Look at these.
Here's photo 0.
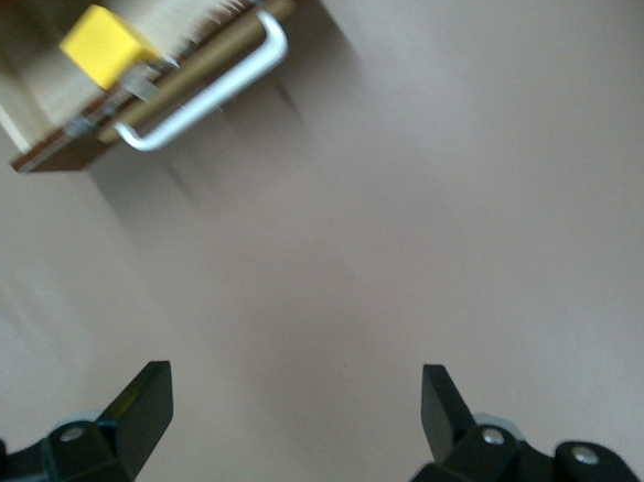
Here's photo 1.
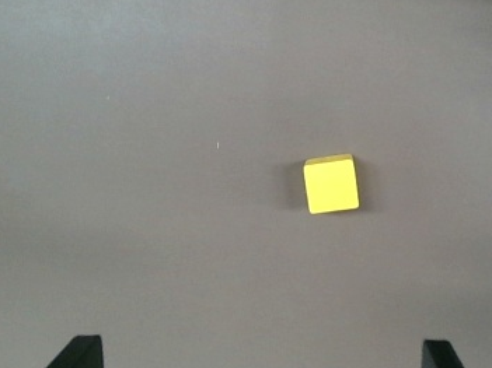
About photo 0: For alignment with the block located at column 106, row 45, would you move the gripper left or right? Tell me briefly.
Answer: Left for the block located at column 106, row 45.
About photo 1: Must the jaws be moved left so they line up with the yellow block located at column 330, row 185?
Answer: no
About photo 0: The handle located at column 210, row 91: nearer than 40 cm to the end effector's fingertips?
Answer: yes
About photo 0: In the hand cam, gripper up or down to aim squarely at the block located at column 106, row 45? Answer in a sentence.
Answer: Go up.
